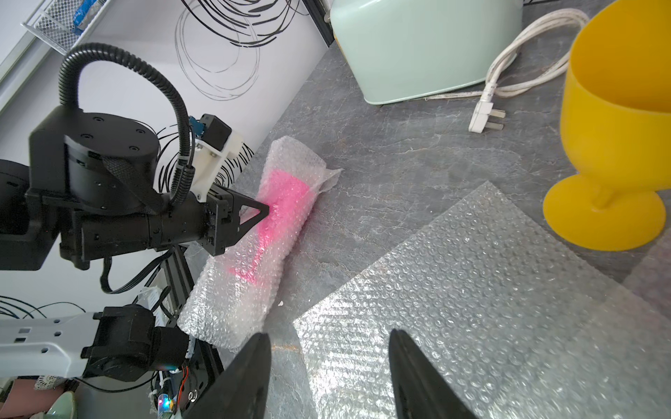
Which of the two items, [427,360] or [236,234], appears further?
[236,234]

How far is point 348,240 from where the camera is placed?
0.352 meters

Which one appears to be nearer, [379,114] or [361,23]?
[361,23]

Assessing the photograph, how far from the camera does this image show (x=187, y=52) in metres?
0.542

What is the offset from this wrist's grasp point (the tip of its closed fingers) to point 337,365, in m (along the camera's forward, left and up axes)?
(0.187, -0.009, -0.125)

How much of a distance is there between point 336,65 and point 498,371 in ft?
2.053

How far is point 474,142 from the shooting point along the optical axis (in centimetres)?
30.8

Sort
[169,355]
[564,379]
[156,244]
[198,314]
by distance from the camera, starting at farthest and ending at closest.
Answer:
[169,355]
[198,314]
[156,244]
[564,379]

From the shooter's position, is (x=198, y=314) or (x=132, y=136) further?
(x=198, y=314)

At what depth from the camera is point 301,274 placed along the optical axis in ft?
1.224

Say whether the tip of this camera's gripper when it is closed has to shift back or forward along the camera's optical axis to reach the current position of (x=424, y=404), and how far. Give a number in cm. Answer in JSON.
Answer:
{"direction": "back", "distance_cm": 3.2}

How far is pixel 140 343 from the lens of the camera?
343mm

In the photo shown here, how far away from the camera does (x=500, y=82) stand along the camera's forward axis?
323mm

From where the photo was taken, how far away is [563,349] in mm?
189

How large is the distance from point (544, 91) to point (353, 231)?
0.287m

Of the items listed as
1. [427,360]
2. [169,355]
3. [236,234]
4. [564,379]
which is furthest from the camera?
[169,355]

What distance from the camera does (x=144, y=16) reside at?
1.572 ft

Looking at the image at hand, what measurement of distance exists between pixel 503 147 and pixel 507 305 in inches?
6.82

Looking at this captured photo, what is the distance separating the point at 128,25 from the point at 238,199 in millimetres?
476

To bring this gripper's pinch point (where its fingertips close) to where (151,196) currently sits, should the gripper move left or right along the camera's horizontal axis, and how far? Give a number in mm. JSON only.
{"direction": "left", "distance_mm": 162}

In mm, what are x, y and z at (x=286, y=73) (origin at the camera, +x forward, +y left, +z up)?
(679, 125, 365)

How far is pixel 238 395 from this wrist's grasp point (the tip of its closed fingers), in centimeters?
3.9

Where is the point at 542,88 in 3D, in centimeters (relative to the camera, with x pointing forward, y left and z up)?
(28.9, -26.3, 13.9)

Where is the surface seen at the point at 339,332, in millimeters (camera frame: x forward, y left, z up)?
(299, -13, -146)

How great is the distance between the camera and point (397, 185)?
0.345 m

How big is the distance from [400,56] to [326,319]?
0.354m

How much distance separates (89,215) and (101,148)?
69mm
